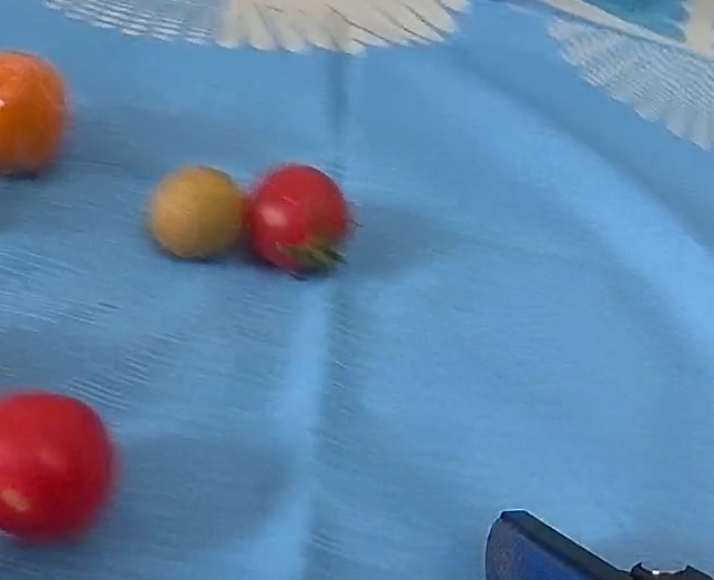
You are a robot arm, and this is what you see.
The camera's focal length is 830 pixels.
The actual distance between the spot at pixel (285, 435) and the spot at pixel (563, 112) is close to 22.8 centimetres.
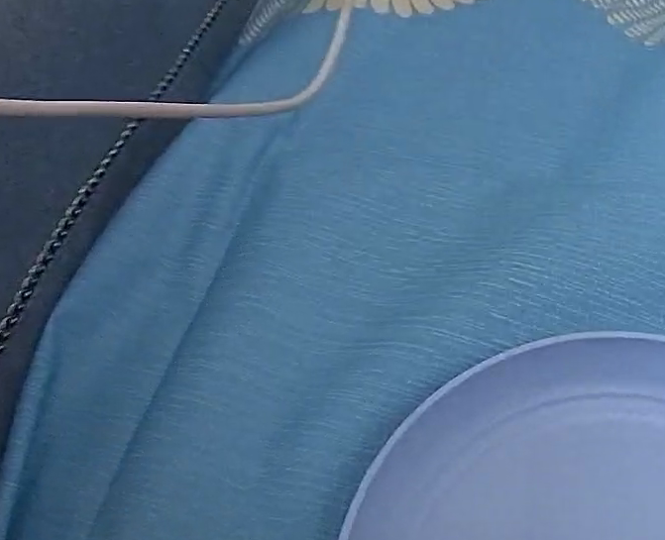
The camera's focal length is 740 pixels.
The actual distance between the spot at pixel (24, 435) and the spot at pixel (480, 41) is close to 30.5 centimetres.
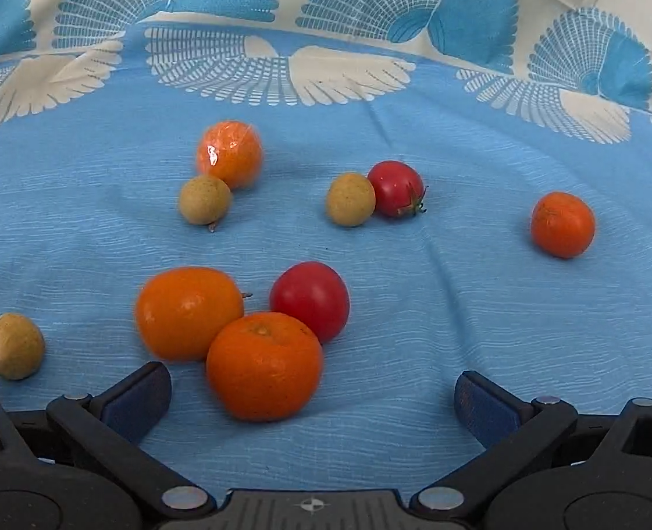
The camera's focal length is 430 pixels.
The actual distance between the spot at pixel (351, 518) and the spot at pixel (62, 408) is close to 6.5 centimetres.
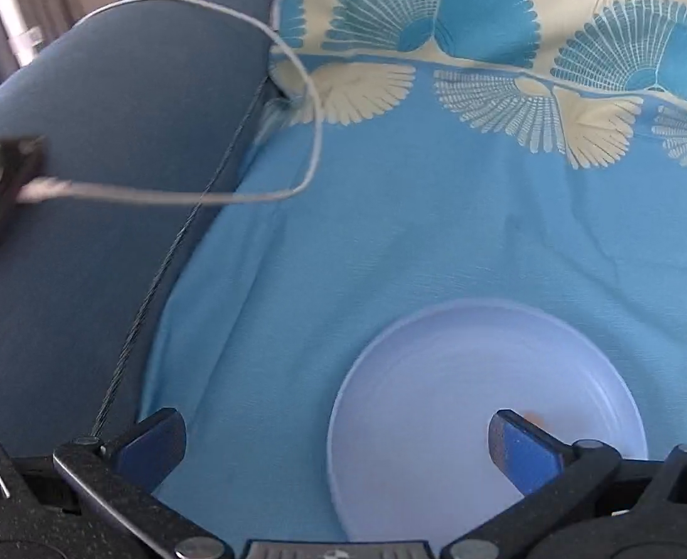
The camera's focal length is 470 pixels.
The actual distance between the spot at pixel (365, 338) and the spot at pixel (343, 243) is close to 8.6 centimetres.
